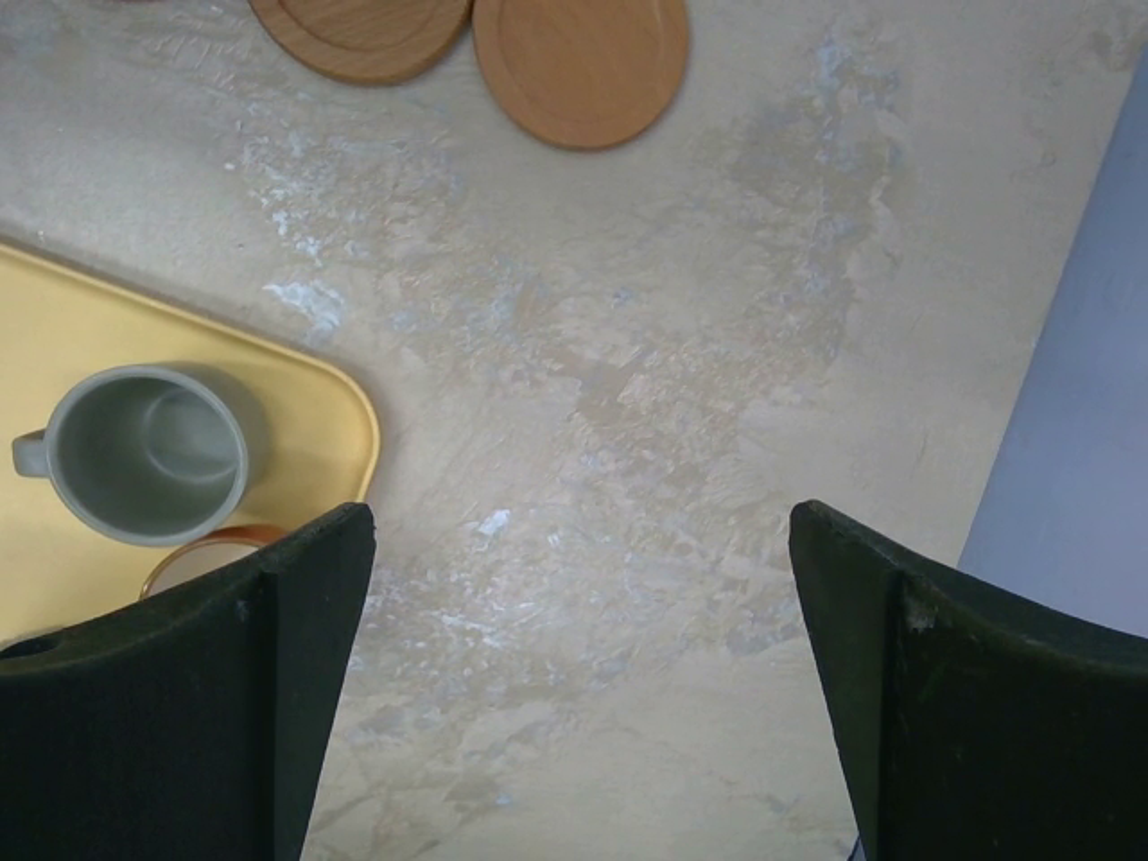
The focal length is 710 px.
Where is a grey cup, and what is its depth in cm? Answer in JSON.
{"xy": [153, 449], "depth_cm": 28.8}
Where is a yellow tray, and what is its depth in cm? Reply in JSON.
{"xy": [69, 323], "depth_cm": 28.2}
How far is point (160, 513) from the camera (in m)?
0.268
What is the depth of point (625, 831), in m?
0.377
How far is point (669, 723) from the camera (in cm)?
36.8
